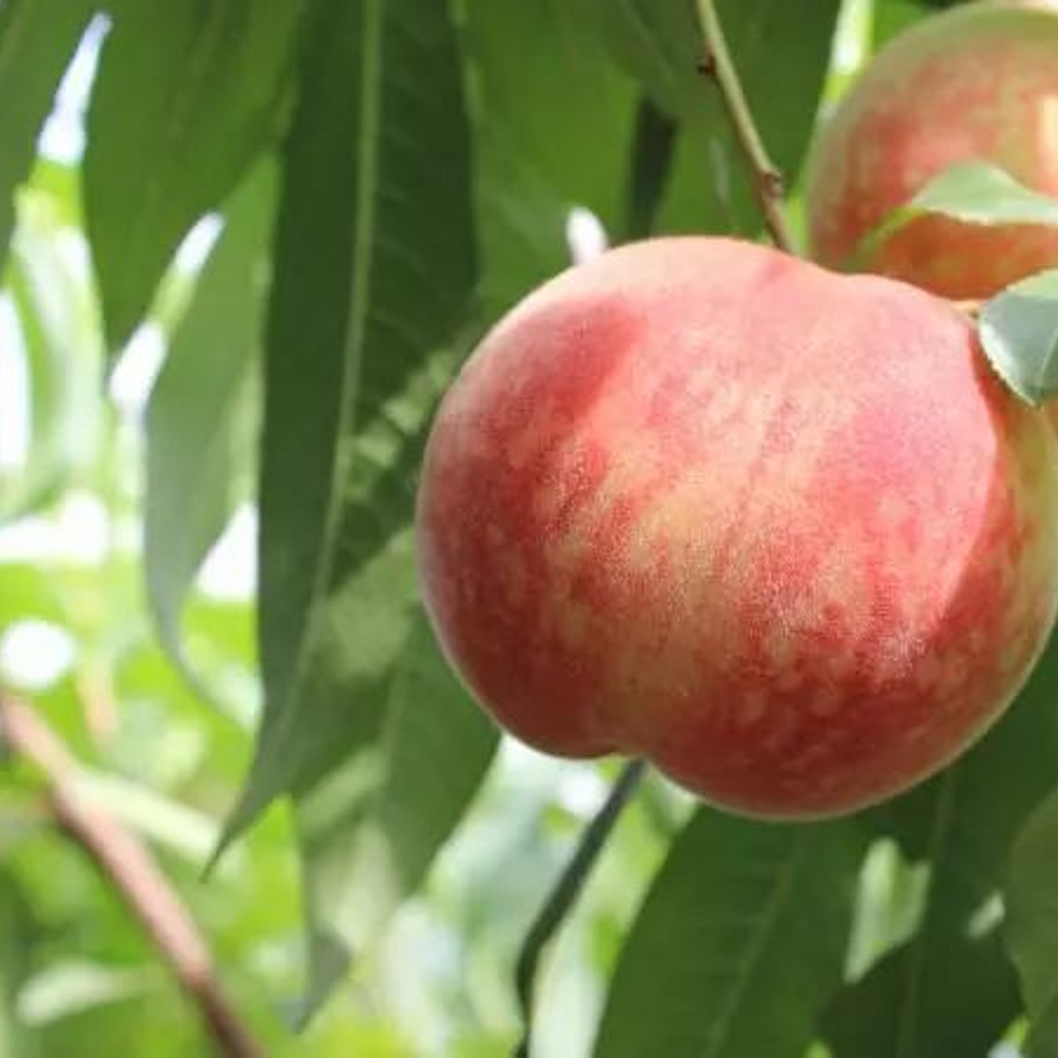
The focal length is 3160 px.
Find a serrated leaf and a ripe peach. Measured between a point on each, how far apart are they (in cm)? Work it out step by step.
Serrated leaf: at (205, 410), depth ≈ 49.9 cm
Ripe peach: at (744, 525), depth ≈ 34.1 cm
Offset in the image plane ≈ 9.0 cm
Depth offset = 49.9 - 34.1 = 15.8 cm
Distance = √(offset in the image plane² + depth offset²) = √(9.0² + 15.8²) = 18.2 cm
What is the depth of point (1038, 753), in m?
0.453
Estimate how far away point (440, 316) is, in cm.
45.2
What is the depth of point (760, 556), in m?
0.341
